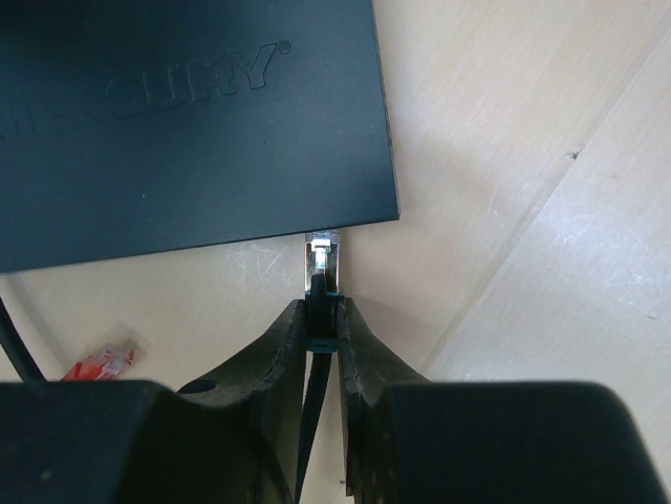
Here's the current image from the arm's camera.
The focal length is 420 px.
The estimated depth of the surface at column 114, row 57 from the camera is 0.12 meters.
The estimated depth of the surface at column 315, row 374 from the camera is 0.14 meters.
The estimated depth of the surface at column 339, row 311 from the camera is 0.13 meters.
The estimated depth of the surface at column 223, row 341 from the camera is 0.17 meters.
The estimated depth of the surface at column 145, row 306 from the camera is 0.17 meters.
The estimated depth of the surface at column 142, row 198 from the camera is 0.13 meters.
